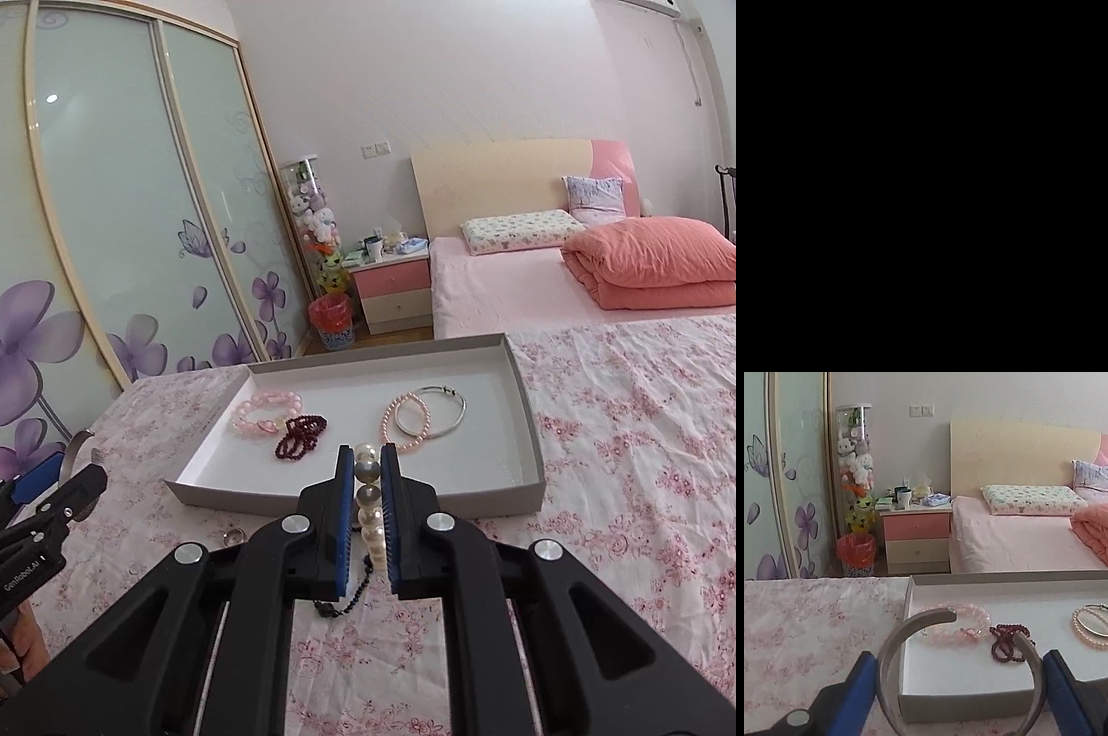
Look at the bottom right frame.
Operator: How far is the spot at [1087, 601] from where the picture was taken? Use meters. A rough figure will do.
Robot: 0.37 meters
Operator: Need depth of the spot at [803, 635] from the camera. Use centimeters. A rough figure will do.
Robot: 34 centimeters
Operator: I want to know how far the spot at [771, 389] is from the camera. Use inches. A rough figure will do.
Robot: 47 inches
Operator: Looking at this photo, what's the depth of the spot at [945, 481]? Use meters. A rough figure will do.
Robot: 2.23 meters
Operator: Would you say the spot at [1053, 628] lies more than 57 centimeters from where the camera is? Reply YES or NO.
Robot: NO
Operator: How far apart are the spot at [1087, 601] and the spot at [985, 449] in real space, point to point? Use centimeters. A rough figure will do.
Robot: 189 centimeters
